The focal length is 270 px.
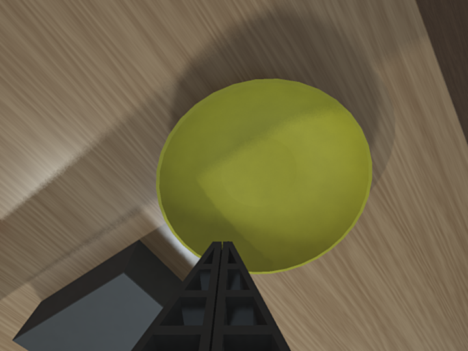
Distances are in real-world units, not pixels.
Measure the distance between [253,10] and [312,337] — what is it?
1.404 feet

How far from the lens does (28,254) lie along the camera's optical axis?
0.327 m

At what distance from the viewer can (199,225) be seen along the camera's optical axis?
0.947 feet

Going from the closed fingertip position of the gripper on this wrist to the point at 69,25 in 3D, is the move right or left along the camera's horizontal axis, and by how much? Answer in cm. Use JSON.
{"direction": "left", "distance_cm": 13.5}

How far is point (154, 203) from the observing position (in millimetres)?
303

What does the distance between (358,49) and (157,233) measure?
283 mm

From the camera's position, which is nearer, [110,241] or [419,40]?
[419,40]

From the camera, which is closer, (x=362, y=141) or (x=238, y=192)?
(x=362, y=141)

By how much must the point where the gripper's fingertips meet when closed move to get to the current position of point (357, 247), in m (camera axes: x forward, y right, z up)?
(0.200, 0.159, -0.052)

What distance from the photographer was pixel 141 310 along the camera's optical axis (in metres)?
0.295

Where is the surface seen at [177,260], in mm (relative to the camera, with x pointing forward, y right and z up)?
(336, -70, -105)

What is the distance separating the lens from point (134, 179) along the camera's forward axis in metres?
0.290

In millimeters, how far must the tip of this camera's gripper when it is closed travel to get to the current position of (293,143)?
168

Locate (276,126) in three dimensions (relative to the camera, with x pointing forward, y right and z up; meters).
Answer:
(0.267, 0.042, 0.048)

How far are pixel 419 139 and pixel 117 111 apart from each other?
0.306 metres

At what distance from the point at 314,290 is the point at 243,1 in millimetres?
345

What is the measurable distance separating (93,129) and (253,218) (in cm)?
19.1

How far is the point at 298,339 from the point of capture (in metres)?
0.403

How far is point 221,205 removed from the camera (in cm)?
30.0

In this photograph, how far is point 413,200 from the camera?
31.1 centimetres

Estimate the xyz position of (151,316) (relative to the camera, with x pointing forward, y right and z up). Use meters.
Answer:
(0.299, -0.091, -0.156)

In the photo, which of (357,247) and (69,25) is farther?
(357,247)

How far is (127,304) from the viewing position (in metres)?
0.290

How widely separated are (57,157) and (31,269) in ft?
0.530

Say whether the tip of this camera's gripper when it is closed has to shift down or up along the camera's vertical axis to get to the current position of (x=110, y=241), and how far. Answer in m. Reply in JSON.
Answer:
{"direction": "down", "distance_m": 0.041}
